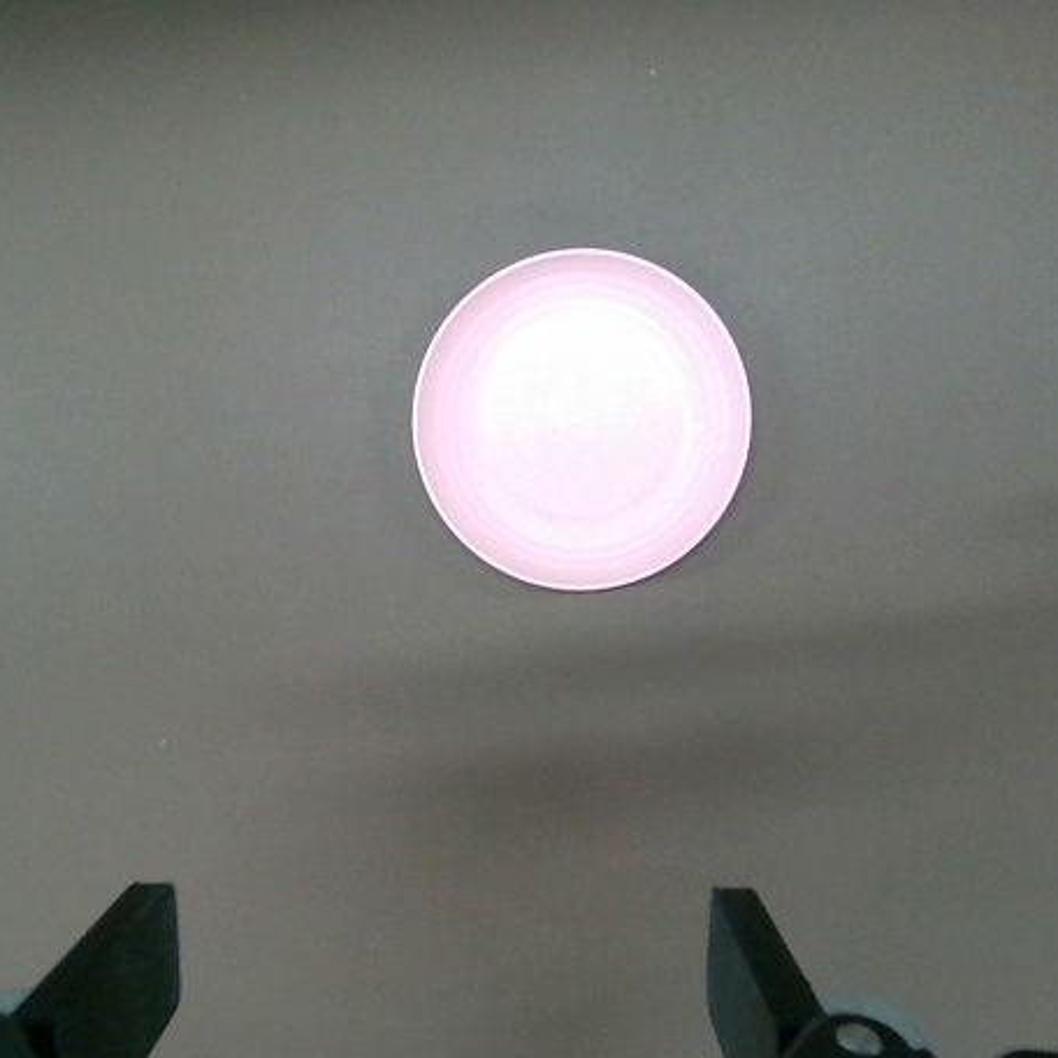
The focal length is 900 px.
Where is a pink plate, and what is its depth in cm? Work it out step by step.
Pixel: (583, 418)
Edges: (581, 249), (581, 590)
Apparent size = 590 − 249 = 341 px
True size ≈ 19.8 cm
Distance = focal length × true size ÷ apparent size = 900 × 19.8 ÷ 341 = 52.3 cm
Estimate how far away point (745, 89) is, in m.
0.52
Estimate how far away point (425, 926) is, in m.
0.59
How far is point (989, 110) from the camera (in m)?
0.51
